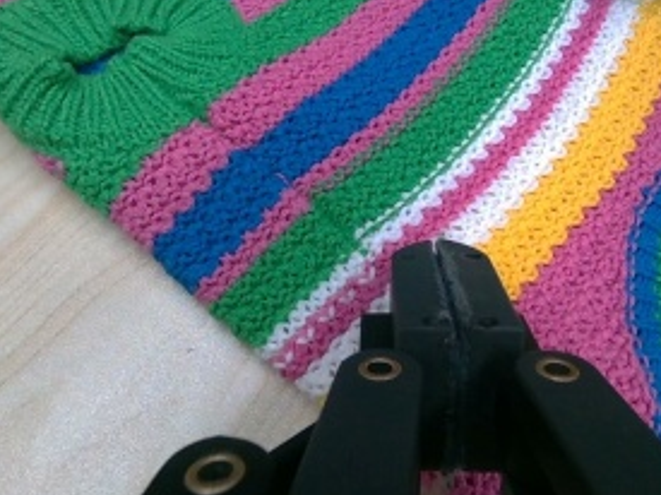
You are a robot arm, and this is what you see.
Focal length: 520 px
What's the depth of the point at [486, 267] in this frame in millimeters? About 86 millimetres from the camera.
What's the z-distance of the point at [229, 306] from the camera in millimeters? That's 114 millimetres.
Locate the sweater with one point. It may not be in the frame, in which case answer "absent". [602, 145]
